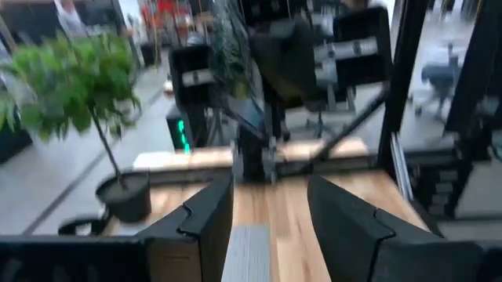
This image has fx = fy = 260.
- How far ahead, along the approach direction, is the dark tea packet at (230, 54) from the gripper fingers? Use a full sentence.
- The approach-axis offset between the TCP and the dark tea packet at (230, 54) is 0.130 m.
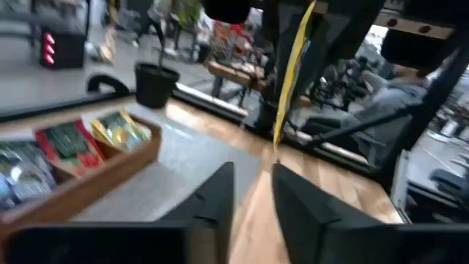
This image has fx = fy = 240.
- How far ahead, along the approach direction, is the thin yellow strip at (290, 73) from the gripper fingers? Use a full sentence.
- The approach-axis offset between the TCP and the thin yellow strip at (290, 73) is 0.040 m.
